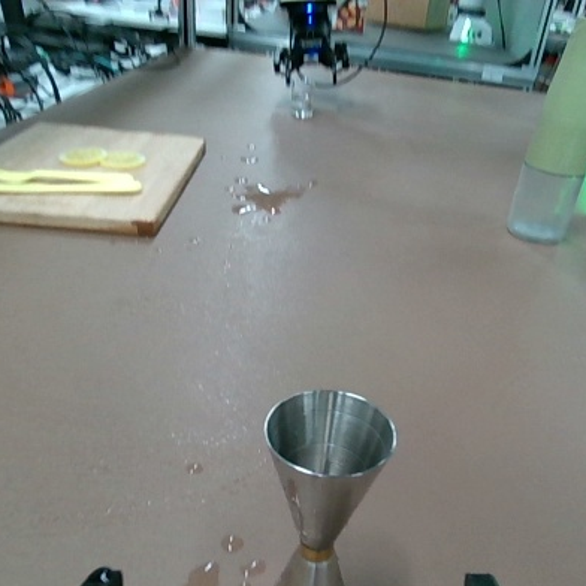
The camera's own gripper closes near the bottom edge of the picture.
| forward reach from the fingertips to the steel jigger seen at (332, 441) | 3 inches. |
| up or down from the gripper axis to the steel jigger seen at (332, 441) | Up. |
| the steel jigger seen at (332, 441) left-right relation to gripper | Right. |
